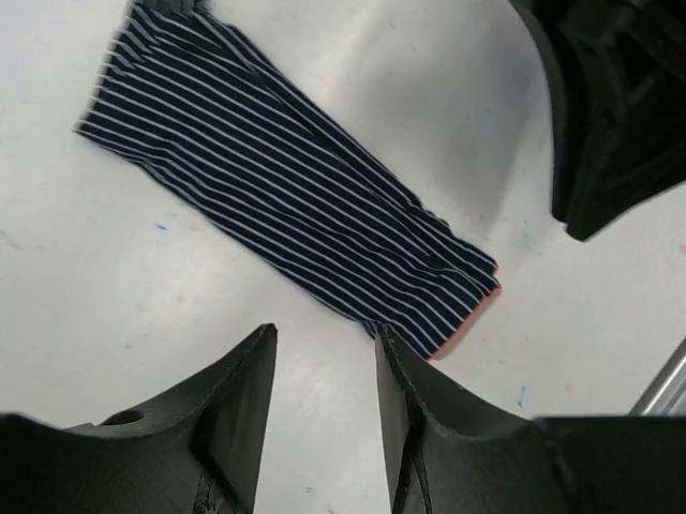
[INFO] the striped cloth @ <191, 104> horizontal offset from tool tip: left: 0.083 meters
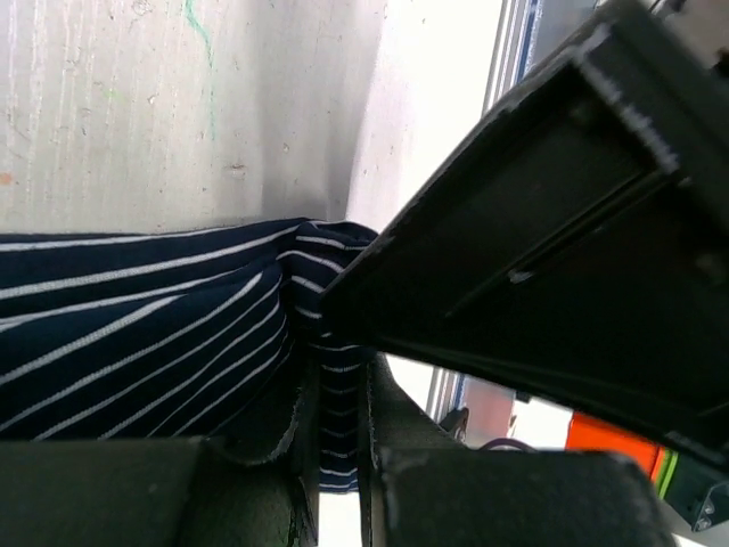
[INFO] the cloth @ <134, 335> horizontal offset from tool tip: left: 0.039 meters
